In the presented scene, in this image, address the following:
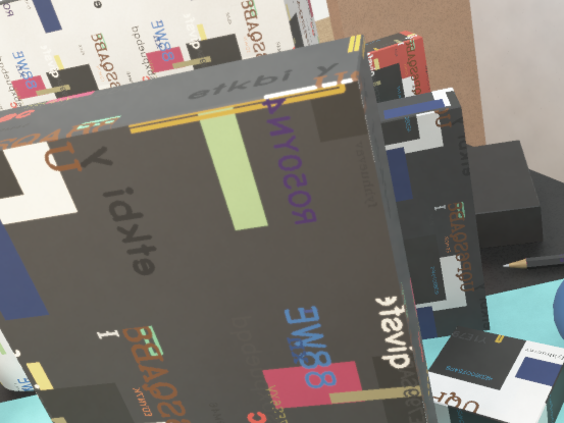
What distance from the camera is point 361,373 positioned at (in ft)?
0.939

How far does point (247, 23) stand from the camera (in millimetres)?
289

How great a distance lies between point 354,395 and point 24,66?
0.218m

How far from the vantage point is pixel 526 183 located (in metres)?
0.598

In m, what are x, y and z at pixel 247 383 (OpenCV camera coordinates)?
(-0.016, 0.078, 0.298)

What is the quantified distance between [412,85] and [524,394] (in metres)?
0.346

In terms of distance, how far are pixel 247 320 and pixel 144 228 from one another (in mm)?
58

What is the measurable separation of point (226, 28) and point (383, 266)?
0.124 m

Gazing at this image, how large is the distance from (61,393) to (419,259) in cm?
25.9

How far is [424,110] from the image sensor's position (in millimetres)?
423

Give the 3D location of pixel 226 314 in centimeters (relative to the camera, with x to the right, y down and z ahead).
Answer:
(-2.3, 4.4, 28.1)

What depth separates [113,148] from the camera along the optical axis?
0.249 meters

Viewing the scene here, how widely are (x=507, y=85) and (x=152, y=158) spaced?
755mm

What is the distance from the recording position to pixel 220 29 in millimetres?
292

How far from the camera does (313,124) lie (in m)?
0.234

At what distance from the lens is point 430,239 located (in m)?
0.461

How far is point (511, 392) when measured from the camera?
399 mm

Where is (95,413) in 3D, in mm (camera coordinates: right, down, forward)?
(-90, 98, 322)
